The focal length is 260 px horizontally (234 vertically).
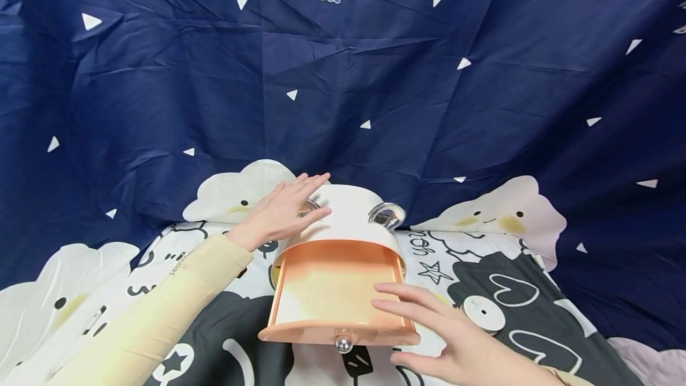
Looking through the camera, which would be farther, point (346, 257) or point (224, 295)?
point (224, 295)

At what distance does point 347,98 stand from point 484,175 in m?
0.362

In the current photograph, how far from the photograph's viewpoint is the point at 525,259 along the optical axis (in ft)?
2.262

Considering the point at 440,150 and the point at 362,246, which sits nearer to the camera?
the point at 362,246

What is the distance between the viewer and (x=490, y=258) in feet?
2.266

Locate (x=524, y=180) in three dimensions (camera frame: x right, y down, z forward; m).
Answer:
(0.485, -0.036, 0.662)

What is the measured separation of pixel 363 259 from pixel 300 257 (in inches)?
4.28

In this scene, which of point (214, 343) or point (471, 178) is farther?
point (471, 178)

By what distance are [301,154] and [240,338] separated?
42.9 cm

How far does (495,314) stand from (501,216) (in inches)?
13.09

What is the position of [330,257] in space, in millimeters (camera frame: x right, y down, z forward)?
(-11, 124, 442)

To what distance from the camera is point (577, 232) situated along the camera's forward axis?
0.582m

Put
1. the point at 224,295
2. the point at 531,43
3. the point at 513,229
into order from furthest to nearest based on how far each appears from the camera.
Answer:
1. the point at 513,229
2. the point at 224,295
3. the point at 531,43

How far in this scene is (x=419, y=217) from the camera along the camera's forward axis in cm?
68.4

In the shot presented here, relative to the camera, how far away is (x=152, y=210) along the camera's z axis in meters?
0.654

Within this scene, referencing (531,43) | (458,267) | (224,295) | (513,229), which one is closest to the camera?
(531,43)

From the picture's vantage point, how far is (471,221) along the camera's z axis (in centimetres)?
75.0

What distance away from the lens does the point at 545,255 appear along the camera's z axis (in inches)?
25.55

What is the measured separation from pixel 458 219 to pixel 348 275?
0.461 meters

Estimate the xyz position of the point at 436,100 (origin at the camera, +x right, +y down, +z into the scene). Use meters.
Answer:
(0.206, -0.211, 0.530)

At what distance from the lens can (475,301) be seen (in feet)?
1.821

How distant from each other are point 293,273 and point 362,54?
1.445 ft

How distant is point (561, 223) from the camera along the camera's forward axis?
62.4 centimetres
